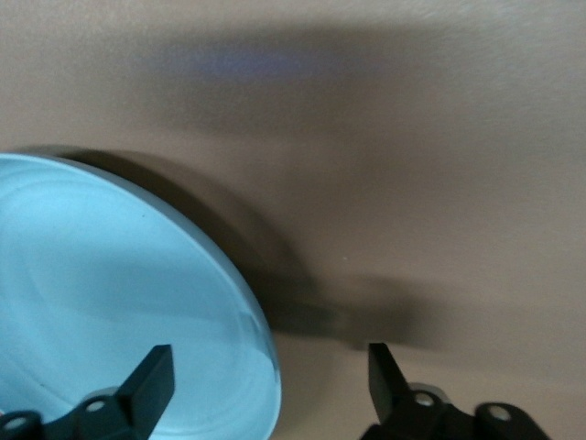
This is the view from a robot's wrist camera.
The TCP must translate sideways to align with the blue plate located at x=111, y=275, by 0.082 m left.
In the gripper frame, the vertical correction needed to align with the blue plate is 0.031 m up.
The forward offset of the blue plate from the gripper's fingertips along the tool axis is 0.018 m.
